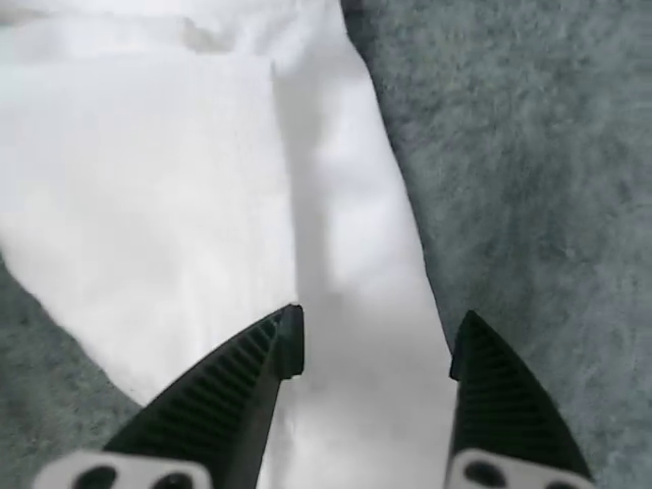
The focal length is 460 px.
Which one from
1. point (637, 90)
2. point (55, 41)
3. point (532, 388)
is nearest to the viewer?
point (532, 388)

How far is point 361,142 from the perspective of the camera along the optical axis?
15.0 cm

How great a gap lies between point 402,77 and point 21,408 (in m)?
0.173

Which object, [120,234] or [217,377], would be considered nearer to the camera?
[217,377]

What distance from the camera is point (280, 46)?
13.8cm

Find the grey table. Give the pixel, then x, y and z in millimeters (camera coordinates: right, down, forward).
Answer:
[530,153], at (67, -32, 160)

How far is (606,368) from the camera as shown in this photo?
0.637 ft

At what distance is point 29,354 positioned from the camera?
6.12 inches

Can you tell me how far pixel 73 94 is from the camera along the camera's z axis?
0.440 feet

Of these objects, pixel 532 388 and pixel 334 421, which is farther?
pixel 334 421

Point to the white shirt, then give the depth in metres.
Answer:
(152, 173), 0.142 metres

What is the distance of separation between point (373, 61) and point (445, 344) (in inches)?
4.16

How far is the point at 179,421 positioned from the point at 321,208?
0.085 metres

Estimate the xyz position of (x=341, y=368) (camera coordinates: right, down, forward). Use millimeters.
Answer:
(2, 46, 173)

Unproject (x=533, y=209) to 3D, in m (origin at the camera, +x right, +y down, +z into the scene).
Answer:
(0.071, -0.013, 0.167)

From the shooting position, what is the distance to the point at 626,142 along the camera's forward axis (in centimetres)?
16.4

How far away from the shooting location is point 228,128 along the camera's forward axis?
0.141 metres

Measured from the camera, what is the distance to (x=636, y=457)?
0.700 ft
